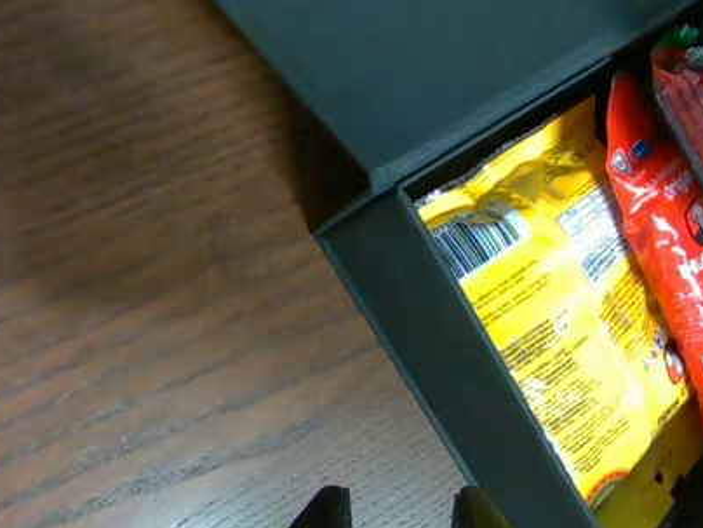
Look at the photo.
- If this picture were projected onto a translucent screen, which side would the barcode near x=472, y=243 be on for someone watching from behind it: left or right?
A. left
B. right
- A
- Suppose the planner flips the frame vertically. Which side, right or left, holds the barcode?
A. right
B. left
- A
